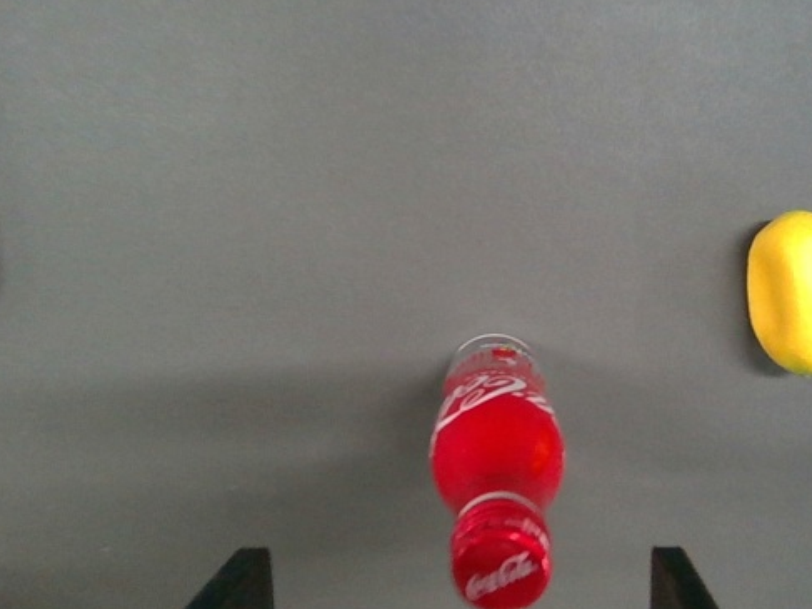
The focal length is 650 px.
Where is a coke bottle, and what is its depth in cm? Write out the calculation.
Pixel: (496, 439)
Edge pixels: (434, 473), (562, 473)
Size in pixels = 562 - 434 = 128 px
Actual size ≈ 4.2 cm
Depth = focal length * actual size / size in pixels = 650 * 4.2 / 128 = 21.3 cm
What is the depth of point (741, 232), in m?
0.34
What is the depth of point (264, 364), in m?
0.34
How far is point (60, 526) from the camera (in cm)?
35.4
